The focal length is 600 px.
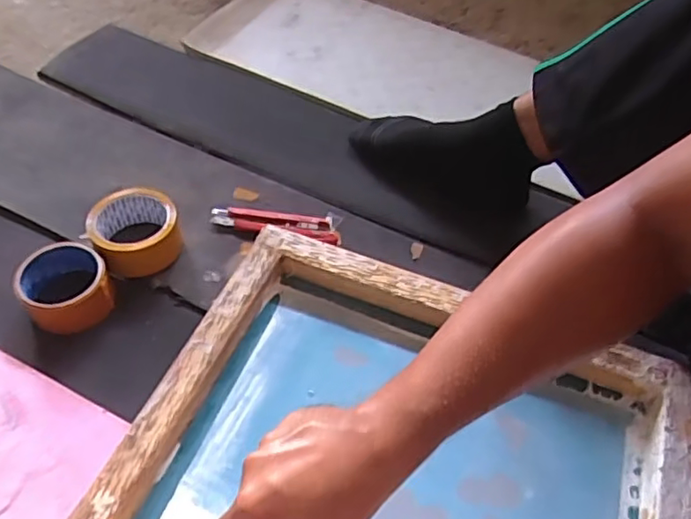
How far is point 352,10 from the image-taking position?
3.312 ft

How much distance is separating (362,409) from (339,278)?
0.775 feet

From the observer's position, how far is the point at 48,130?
0.83 metres

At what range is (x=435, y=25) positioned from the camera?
99.4 centimetres

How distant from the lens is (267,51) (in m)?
0.91

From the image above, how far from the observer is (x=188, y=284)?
0.67 m

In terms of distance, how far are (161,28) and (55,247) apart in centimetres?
49.8

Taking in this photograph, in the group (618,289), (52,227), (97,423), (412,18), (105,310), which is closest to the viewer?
(618,289)

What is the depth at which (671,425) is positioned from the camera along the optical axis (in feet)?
1.78

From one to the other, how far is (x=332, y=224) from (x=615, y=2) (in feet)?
2.42

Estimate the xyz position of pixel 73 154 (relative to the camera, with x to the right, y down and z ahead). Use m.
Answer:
(-0.371, -0.143, 0.817)

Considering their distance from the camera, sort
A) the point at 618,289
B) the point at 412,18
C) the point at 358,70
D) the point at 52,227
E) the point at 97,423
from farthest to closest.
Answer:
the point at 412,18 → the point at 358,70 → the point at 52,227 → the point at 97,423 → the point at 618,289

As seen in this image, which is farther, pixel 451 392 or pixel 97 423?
pixel 97 423

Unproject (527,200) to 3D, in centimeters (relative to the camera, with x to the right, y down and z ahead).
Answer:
(23.1, -7.5, 75.1)

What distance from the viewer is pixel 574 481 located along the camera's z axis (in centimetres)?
54.5

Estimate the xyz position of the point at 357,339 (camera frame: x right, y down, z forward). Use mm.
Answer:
(13, 84, 624)

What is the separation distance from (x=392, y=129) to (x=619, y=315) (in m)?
0.47

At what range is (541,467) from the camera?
0.55 metres

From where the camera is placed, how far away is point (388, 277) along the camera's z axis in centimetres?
62.9

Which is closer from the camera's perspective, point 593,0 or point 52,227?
point 52,227

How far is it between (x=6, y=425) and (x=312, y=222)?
36.5cm

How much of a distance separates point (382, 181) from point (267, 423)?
34.3 cm

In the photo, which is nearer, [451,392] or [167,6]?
[451,392]
